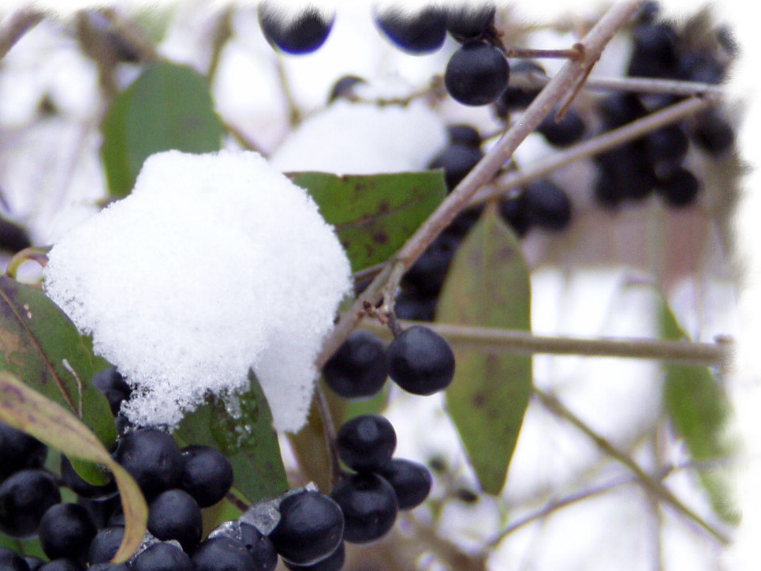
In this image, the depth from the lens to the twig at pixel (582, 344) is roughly 14 centimetres.
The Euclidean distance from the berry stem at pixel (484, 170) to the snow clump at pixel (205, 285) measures 3 centimetres.
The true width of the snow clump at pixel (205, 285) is 3 centimetres.
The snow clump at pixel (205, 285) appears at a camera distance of 12 centimetres.
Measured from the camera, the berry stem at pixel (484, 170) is 13 centimetres away.
